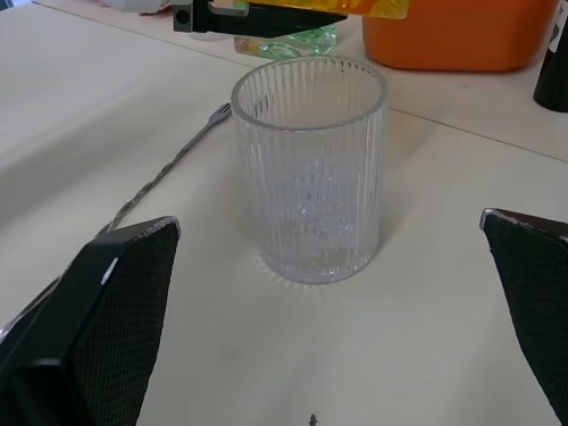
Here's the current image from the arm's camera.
distance camera to the spot at pixel (259, 214) - 0.217 m
the spot at pixel (182, 208) depth - 0.283 m
the spot at pixel (282, 344) camera depth - 0.209 m
measured depth of the spot at pixel (542, 307) - 0.080 m
farthest of the spot at pixel (333, 274) and the spot at pixel (68, 25) - the spot at pixel (68, 25)
camera depth of the spot at pixel (294, 242) - 0.214 m
